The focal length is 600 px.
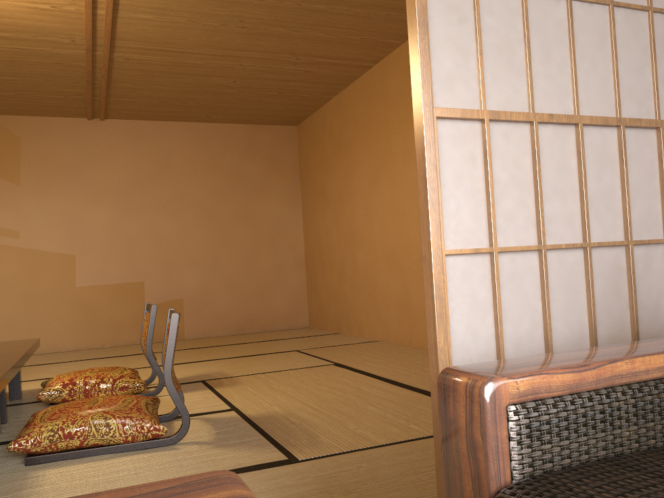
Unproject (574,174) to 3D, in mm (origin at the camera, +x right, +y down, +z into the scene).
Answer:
(1213, -374, 3001)

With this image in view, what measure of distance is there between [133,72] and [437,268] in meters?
4.71

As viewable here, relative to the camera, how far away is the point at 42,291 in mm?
6316

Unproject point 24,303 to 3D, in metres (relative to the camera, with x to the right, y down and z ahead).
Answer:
(-3.19, 0.57, 6.24)

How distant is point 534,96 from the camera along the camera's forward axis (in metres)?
3.22

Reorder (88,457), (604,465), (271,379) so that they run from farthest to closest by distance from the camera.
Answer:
1. (271,379)
2. (88,457)
3. (604,465)

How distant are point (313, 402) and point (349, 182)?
331 centimetres

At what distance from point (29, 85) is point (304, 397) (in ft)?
13.3

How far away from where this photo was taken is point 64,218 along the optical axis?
21.1 ft

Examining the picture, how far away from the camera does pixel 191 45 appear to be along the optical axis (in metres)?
4.72

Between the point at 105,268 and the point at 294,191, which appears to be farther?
the point at 294,191

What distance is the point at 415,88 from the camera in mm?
1263

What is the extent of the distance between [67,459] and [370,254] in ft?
12.1

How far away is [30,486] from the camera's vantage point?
2.07 meters

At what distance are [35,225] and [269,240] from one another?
2529 mm

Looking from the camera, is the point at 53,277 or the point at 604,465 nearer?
the point at 604,465

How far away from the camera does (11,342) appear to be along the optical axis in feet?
12.4

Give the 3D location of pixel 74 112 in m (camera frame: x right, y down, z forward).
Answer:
(-2.70, -1.43, 6.34)

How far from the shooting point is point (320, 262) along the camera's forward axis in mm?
6919

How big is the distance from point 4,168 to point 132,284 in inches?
68.8

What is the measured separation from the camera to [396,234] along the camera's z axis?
5.17m

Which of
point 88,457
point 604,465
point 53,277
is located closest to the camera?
point 604,465

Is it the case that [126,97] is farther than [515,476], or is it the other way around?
[126,97]
